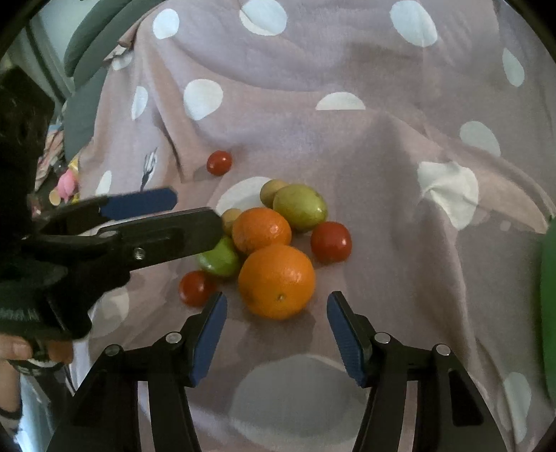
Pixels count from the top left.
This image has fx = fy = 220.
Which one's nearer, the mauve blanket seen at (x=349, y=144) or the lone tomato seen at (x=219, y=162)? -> the mauve blanket
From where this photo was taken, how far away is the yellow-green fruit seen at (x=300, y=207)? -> 15.5 cm
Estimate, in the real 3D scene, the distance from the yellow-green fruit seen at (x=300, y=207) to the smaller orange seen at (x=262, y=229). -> 3.3 cm
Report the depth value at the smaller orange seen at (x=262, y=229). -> 14.2 cm
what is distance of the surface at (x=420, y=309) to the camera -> 10.1 cm
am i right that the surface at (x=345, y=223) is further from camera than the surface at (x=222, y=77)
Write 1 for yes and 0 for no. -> 0
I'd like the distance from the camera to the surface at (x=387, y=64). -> 20.2 cm
